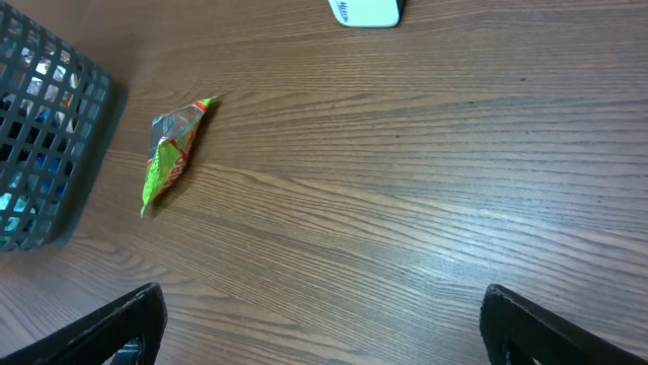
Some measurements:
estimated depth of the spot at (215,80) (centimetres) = 54
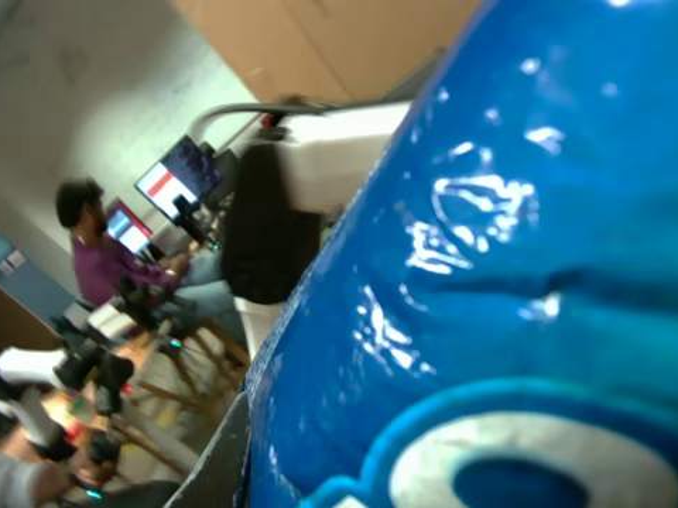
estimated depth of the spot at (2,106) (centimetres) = 311
